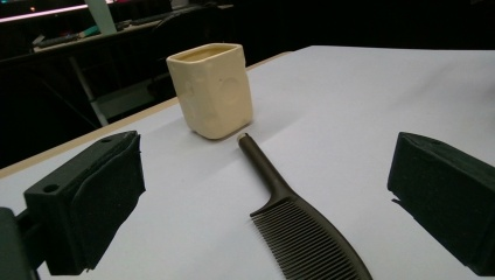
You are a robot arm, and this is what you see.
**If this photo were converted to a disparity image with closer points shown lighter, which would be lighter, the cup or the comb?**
the comb

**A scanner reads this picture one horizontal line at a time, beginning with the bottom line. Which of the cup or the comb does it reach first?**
the comb

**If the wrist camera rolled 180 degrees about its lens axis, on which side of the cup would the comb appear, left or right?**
left

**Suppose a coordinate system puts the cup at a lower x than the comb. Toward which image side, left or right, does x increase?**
right

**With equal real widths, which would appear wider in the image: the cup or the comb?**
the comb

